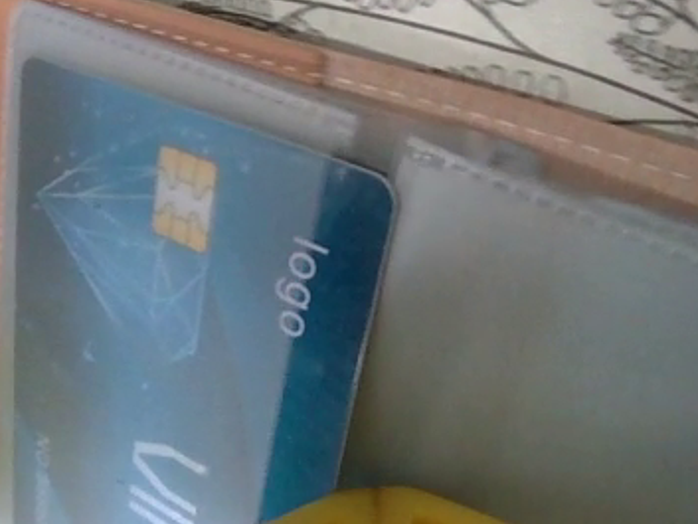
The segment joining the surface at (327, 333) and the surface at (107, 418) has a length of 4.0 cm.
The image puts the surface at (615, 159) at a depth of 7.6 cm.
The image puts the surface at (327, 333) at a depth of 9.0 cm.
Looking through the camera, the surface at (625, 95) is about 7.6 cm away.
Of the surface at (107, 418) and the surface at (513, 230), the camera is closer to the surface at (513, 230).
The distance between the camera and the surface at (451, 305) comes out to 8.4 cm.
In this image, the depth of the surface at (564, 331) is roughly 8.0 cm.
